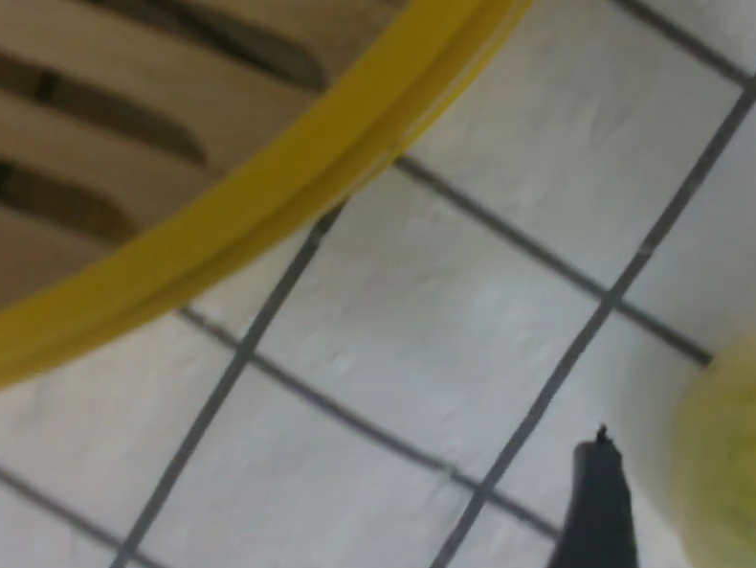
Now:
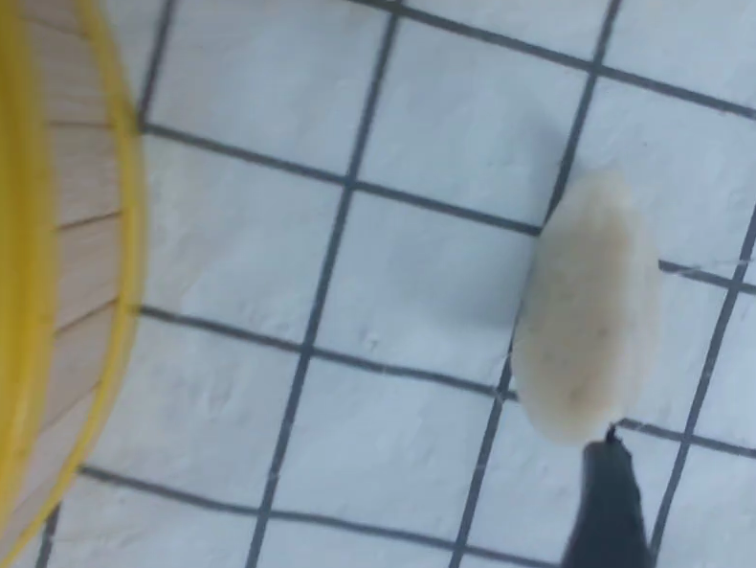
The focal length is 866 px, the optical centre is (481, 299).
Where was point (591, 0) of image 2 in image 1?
out of view
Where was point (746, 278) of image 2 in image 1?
out of view
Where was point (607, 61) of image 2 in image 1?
out of view
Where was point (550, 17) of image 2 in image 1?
out of view
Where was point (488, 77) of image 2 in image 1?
out of view
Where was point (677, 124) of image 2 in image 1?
out of view
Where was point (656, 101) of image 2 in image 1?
out of view
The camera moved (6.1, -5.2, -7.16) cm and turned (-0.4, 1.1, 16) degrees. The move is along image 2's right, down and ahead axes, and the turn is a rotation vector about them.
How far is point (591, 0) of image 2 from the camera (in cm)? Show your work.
Same point in image 1: out of view, so can't triangulate
Depth: about 21.8 cm
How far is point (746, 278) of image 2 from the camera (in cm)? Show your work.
Same point in image 1: out of view, so can't triangulate
Depth: about 22.9 cm
